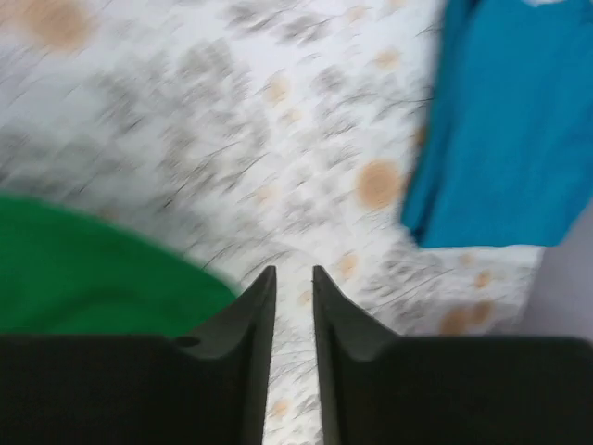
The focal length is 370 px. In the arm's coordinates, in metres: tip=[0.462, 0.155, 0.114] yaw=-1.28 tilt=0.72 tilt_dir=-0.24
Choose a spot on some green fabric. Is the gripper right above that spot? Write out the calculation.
Green fabric: at (81, 296)
Spot straight below the gripper: (232, 218)
Offset right in the picture ≈ -0.091 m
Offset up in the picture ≈ -0.031 m
Picture right, in the arm's axes = (cos(yaw), sin(yaw)) = (cos(-1.28), sin(-1.28)) = (0.287, -0.958)
Picture up, in the arm's axes = (-sin(yaw), cos(yaw)) = (0.958, 0.287)
Move = offset right × picture right + offset up × picture up = -0.091 × (0.287, -0.958) + (-0.031) × (0.958, 0.287) = (-0.056, 0.078) m
New position = tip + move = (0.462, 0.155) + (-0.056, 0.078) = (0.406, 0.233) m
Length of the move = √((-0.056)² + 0.078²) = 0.096 m
Lined up (within 0.02 m)? 0.096 ≥ 0.02, so no
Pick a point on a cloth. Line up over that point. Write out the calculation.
Cloth: at (503, 178)
Spot straight below the gripper: (232, 218)
Offset right in the picture ≈ 0.226 m
Offset up in the picture ≈ 0.017 m
Picture right, in the arm's axes = (cos(yaw), sin(yaw)) = (cos(-1.28), sin(-1.28)) = (0.287, -0.958)
Picture up, in the arm's axes = (-sin(yaw), cos(yaw)) = (0.958, 0.287)
Move = offset right × picture right + offset up × picture up = 0.226 × (0.287, -0.958) + 0.017 × (0.958, 0.287) = (0.081, -0.212) m
New position = tip + move = (0.462, 0.155) + (0.081, -0.212) = (0.543, -0.057) m
Length of the move = √(0.081² + (-0.212)²) = 0.227 m
Lined up to begin with (within 0.02 m)? 0.227 ≥ 0.02, so no
